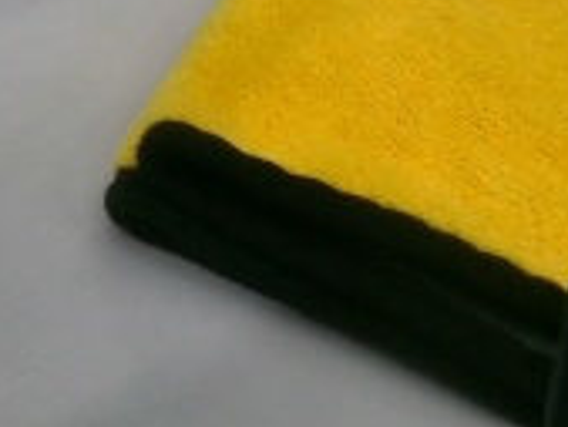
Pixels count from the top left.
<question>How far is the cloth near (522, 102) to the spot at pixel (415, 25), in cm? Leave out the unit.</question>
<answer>3.3</answer>
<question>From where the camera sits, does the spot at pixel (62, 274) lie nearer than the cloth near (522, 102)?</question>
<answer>yes</answer>
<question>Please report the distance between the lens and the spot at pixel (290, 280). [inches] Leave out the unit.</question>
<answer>6.1</answer>
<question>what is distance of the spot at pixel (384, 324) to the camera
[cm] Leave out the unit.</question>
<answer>15.7</answer>
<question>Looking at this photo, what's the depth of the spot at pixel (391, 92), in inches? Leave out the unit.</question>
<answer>7.4</answer>
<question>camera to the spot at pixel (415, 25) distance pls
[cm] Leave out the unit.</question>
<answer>20.2</answer>
